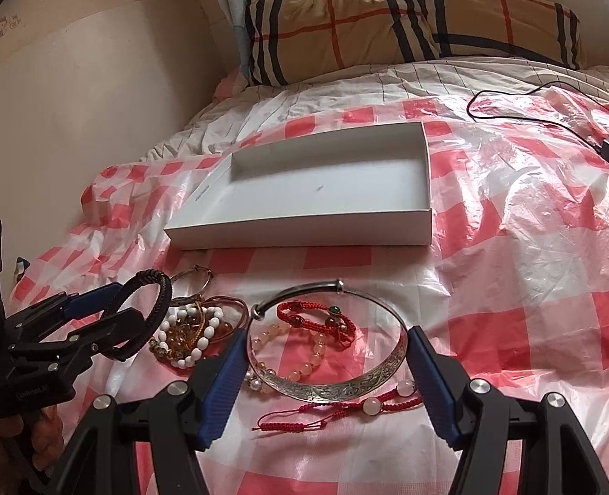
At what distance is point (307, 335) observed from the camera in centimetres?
18.4

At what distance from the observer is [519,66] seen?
0.44 metres

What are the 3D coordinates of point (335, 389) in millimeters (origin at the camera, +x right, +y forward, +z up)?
(14, 121, -68)

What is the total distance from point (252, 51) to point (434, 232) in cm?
97.4

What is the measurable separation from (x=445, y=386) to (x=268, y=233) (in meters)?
0.20

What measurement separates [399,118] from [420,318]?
371 millimetres

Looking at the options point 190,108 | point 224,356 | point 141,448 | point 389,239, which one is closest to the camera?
point 224,356

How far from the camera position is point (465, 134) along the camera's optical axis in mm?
300

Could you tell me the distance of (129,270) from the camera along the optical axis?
12.53 inches

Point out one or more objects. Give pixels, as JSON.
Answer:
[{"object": "red cord bracelet", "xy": [318, 317]}, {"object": "silver engraved bangle", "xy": [350, 385]}, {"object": "black bracelet", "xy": [164, 290]}]

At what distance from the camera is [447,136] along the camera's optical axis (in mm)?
316

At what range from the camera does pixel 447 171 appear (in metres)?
0.26

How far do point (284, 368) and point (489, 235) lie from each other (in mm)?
178

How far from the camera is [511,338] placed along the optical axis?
0.13 metres

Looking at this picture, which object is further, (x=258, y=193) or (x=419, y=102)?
(x=419, y=102)

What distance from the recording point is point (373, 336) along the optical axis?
16.8cm

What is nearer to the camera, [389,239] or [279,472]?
[279,472]

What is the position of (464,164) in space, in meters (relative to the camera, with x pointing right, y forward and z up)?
(0.169, 0.254, 0.091)
